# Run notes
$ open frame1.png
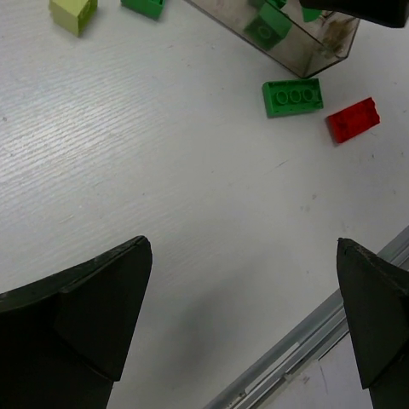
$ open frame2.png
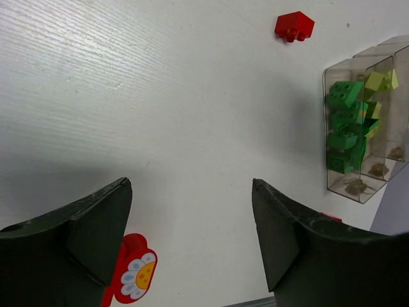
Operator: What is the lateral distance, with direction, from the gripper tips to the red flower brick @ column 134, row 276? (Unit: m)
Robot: 0.060 to the left
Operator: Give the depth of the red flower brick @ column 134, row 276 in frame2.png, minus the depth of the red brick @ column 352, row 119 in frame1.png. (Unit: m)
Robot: -0.108
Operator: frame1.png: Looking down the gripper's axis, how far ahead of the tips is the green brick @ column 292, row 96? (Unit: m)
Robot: 0.224
